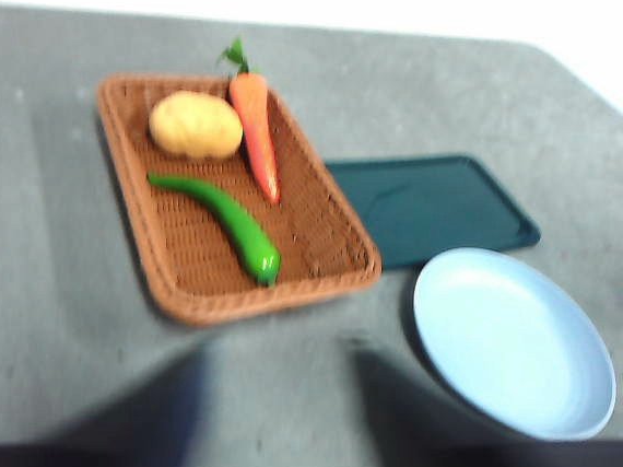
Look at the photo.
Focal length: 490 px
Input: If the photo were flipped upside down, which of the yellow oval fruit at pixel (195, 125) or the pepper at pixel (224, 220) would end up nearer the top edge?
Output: the pepper
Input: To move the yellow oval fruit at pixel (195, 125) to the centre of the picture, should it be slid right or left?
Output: right
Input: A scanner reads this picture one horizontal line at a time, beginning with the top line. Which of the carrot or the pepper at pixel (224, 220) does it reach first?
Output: the carrot
